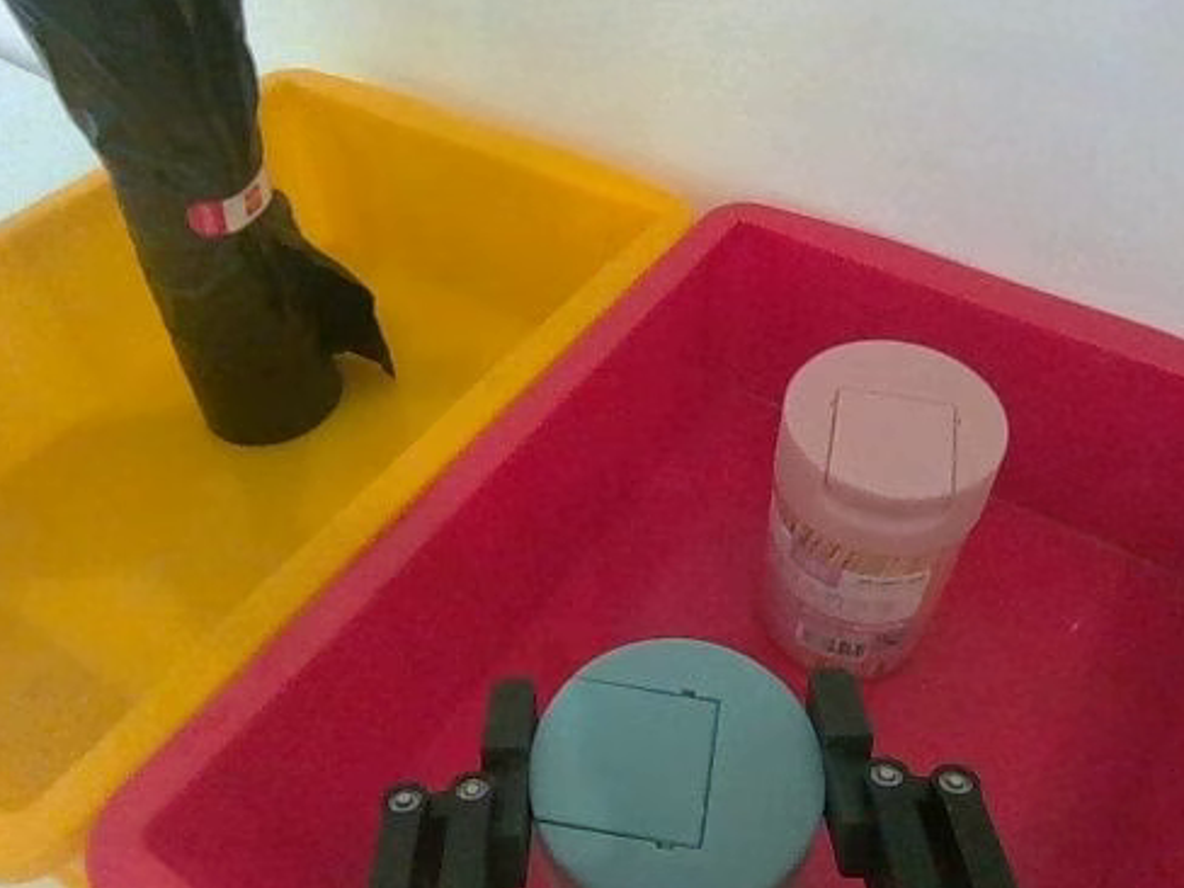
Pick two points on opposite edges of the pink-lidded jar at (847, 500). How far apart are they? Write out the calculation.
Physical span ~ 4.5 cm
Edge pixels: (772, 486), (975, 526)
Span in pixels = sqrt((975 - 772)**2 + (526 - 486)**2) = 207 px
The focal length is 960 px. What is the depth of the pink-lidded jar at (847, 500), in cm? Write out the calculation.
Distance = focal length * physical span / span in pixels = 960 * 4.5 / 207 = 20.9 cm
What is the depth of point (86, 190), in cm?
29.9
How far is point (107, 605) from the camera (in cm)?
27.8
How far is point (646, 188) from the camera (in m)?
0.297
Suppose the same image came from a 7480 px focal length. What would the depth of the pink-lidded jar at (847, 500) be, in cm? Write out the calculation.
Distance = focal length * physical span / span in pixels = 7480 * 4.5 / 207 = 162.6 cm
